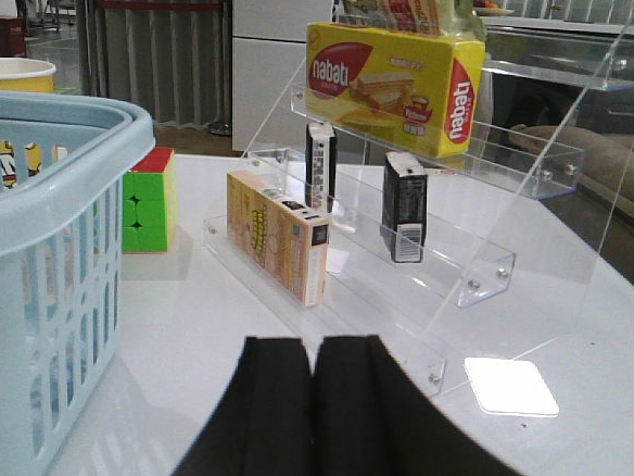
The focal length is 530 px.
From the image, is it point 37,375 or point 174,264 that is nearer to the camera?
point 37,375

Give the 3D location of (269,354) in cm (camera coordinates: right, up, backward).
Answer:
(-0.9, -2.3, -10.5)

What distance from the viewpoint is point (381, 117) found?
483 mm

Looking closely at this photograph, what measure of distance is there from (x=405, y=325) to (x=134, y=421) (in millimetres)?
238

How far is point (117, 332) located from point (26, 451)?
0.424ft

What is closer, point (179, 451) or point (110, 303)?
point (179, 451)

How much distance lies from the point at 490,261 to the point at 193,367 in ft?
0.752

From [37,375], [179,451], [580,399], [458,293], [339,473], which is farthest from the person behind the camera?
[580,399]

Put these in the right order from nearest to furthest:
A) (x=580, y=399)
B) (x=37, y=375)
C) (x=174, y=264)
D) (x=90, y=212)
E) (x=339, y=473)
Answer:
(x=339, y=473), (x=37, y=375), (x=90, y=212), (x=580, y=399), (x=174, y=264)

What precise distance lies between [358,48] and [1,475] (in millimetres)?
413

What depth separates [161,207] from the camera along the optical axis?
54.5cm

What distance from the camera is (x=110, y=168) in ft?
0.894

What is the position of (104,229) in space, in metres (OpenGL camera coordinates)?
(-0.129, 0.005, -0.322)

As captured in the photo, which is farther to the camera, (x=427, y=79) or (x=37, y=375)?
(x=427, y=79)

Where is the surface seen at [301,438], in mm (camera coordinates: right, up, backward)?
(-2, -31, -82)

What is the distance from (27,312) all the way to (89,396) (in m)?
0.135

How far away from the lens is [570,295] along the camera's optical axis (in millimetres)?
553

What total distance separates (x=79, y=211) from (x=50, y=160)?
0.538 feet

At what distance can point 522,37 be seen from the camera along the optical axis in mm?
423

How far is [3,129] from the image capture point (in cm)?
36.8

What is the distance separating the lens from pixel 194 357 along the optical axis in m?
0.416

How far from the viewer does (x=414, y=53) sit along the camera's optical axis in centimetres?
43.4

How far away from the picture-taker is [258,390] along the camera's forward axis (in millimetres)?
93
